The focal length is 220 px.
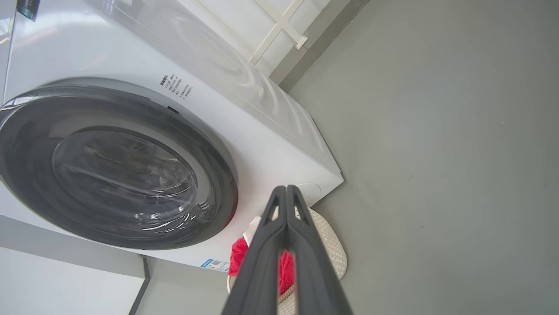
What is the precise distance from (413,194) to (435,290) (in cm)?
16.8

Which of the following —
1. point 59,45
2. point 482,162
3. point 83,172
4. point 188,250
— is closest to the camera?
point 59,45

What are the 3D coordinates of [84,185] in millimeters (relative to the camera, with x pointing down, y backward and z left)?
(66, -477, 440)

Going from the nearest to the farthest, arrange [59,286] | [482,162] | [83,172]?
[482,162], [83,172], [59,286]

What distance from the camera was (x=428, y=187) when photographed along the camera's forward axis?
411 mm

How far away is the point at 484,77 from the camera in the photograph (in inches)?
16.41

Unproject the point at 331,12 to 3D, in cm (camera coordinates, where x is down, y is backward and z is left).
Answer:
(-68.5, -100.8, -25.2)

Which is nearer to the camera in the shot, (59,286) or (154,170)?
(154,170)

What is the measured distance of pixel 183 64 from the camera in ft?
1.149

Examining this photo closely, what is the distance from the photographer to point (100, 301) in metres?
1.307

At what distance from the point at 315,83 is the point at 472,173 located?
2.334ft

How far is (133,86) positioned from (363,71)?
0.684 metres

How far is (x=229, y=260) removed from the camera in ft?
2.399

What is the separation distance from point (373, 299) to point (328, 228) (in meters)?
0.156

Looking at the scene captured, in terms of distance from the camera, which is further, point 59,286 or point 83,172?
point 59,286

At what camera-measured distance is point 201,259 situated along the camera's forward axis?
696 mm

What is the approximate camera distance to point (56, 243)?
1.260 metres

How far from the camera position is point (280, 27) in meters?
1.010

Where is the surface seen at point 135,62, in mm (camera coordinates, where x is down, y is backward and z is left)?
(-140, -317, 213)

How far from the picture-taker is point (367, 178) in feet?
1.744

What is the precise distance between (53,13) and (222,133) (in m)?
0.281

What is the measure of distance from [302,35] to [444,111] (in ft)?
2.906

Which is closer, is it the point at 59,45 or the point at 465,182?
the point at 59,45
